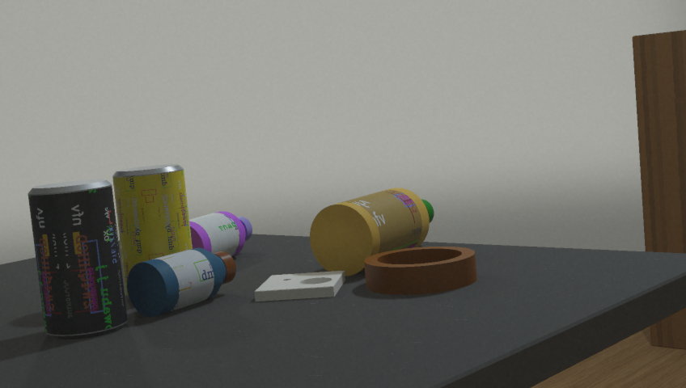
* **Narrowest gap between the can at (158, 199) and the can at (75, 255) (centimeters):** 6.7
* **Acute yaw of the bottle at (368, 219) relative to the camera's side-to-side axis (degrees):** 60
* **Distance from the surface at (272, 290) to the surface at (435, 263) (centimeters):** 14.5
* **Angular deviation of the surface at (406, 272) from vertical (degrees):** 0
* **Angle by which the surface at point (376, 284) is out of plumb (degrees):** 0
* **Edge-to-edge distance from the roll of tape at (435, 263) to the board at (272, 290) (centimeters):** 2.4
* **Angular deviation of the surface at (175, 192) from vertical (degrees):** 0
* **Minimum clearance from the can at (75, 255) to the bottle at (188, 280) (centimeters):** 1.8
